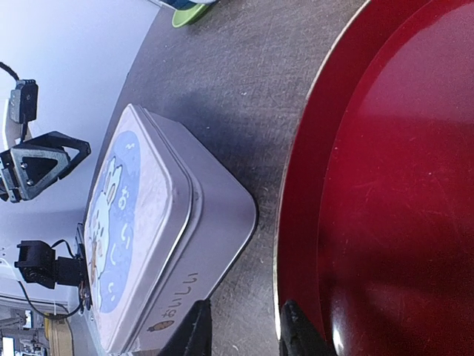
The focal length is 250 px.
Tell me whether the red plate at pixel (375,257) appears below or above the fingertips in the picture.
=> above
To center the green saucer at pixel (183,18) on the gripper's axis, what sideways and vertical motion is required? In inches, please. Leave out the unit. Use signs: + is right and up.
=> [-3.8, 7.2]
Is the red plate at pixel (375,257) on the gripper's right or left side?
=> right
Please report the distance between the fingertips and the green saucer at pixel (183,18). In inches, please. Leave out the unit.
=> 16.3
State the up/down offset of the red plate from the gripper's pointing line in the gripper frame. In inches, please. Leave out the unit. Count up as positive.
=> 0.6
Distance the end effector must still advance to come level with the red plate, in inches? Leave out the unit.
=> 0.5
